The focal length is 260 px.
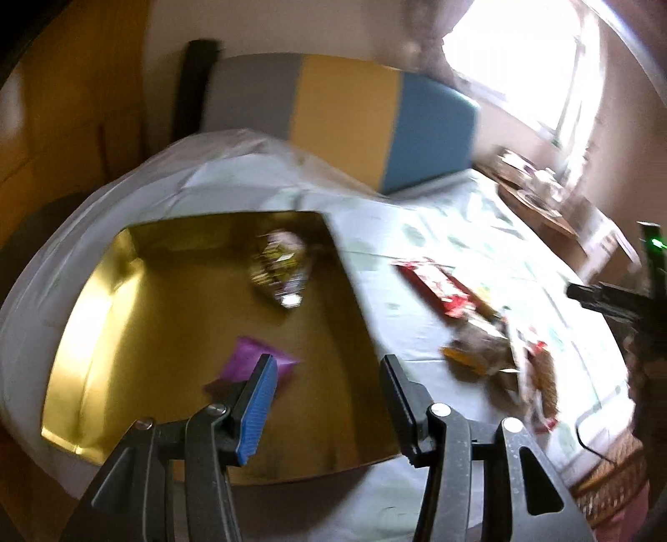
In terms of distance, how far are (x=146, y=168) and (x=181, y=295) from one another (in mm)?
550

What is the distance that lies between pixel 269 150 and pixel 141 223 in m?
0.575

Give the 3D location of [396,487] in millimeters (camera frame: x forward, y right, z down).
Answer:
(151, 54, 153)

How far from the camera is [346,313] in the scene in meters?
0.247

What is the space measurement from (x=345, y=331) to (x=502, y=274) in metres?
0.358

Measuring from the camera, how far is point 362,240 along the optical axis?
37.2cm

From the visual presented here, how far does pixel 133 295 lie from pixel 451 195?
3.319ft

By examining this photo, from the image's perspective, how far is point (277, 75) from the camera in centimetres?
68.5

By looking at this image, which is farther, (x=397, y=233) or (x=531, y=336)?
(x=397, y=233)

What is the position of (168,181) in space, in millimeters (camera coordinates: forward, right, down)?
(419, -326, -225)

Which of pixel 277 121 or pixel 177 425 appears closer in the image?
pixel 177 425

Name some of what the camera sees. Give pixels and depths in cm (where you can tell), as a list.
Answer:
- cluttered wooden side table (537, 195): 84.8 cm
- purple packet (246, 355): 18.9 cm
- red packet (433, 284): 31.7 cm
- gold-lined box (104, 313)
- shiny wrapped snack (279, 262): 25.2 cm

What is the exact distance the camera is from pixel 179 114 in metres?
0.762

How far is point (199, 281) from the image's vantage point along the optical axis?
0.267 metres

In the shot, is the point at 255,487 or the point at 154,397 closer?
the point at 255,487

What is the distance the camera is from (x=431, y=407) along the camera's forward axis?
74 mm

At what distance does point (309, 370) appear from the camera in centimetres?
22.0

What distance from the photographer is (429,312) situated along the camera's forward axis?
0.971ft
